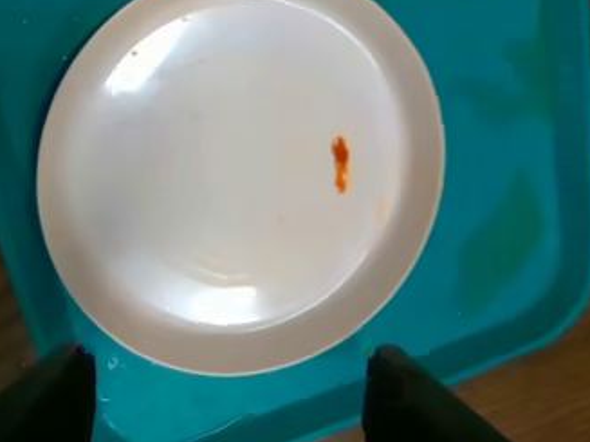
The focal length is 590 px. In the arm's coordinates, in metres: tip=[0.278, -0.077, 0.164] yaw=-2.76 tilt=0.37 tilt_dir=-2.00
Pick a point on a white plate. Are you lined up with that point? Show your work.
White plate: at (242, 165)
Going straight down, the gripper lands at: (123, 162)
Offset right in the picture ~ 0.055 m
Offset up in the picture ~ -0.004 m
Picture right, in the arm's axes = (cos(yaw), sin(yaw)) = (cos(-2.76), sin(-2.76)) = (-0.928, -0.372)
Picture up, in the arm's axes = (-sin(yaw), cos(yaw)) = (0.372, -0.928)
Move = offset right * picture right + offset up * picture up = 0.055 * (-0.928, -0.372) + (-0.004) * (0.372, -0.928) = (-0.053, -0.017) m
Target = tip + move = (0.278, -0.077) + (-0.053, -0.017) = (0.225, -0.094) m
Distance to move = sqrt((-0.053)**2 + (-0.017)**2) = 0.056 m
Lined up (within 0.02 m)? 0.056 >= 0.02, so no
